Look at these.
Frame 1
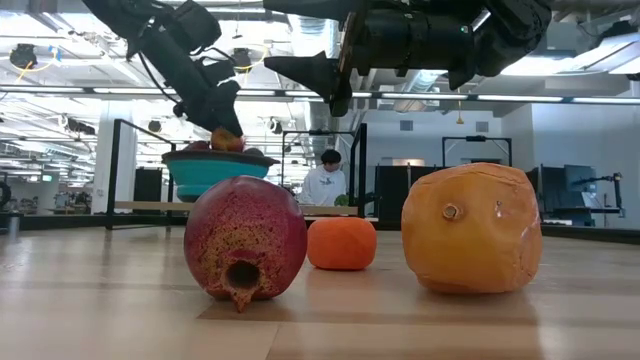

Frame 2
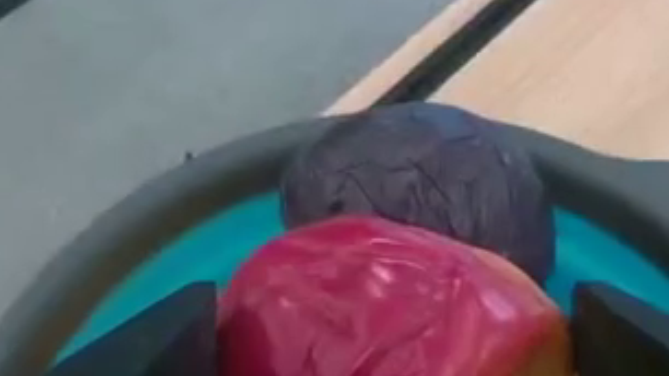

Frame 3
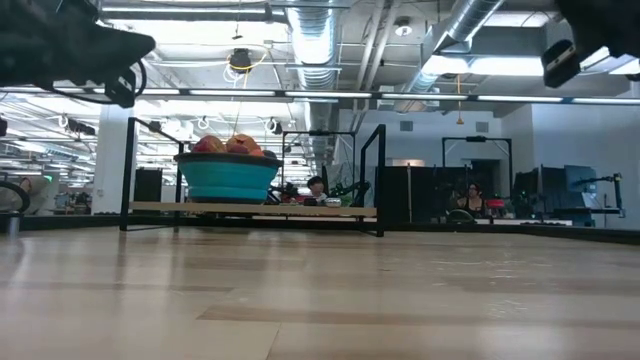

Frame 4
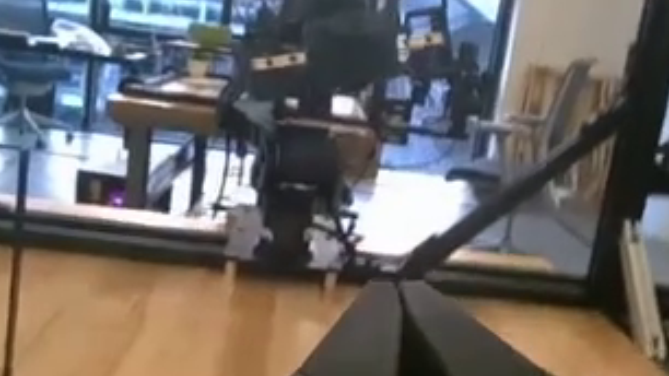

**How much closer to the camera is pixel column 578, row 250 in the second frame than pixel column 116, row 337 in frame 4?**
417 mm.

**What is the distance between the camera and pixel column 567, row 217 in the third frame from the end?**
181 mm.

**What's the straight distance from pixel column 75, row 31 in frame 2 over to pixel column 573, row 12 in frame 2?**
1491 mm.

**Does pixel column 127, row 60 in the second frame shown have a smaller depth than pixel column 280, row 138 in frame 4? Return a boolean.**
False

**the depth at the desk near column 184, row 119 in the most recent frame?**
2137 mm.

